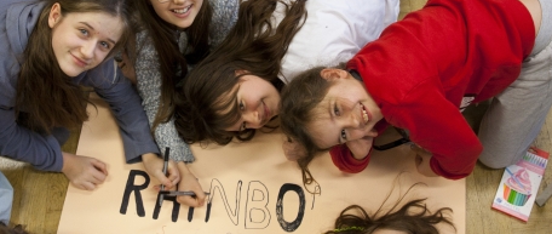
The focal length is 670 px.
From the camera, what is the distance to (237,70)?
1.61 m

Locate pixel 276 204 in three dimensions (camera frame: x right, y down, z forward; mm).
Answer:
(-1, 233, 1810)

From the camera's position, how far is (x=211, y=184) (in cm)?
183

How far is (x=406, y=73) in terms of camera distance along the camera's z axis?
148 centimetres

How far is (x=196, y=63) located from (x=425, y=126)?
658 millimetres

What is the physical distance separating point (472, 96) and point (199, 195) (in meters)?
0.73

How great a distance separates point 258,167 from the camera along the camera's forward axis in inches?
73.4

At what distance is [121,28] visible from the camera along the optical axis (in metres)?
1.49

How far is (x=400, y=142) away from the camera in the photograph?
6.24 ft

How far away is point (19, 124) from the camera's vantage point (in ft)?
5.58

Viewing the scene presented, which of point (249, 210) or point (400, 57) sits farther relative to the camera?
point (249, 210)

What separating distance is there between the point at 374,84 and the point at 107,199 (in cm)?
80

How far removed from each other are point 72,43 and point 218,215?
0.62 meters

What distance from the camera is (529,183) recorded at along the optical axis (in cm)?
192

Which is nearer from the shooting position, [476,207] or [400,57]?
[400,57]

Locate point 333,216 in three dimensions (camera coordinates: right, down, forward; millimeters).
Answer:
(147, 261, 1805)

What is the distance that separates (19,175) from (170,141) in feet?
1.50

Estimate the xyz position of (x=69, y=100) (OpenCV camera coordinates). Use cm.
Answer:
(-51, -4, 161)

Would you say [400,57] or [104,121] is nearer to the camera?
[400,57]

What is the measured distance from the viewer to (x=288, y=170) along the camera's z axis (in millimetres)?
1865

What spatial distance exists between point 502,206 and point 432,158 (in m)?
0.27
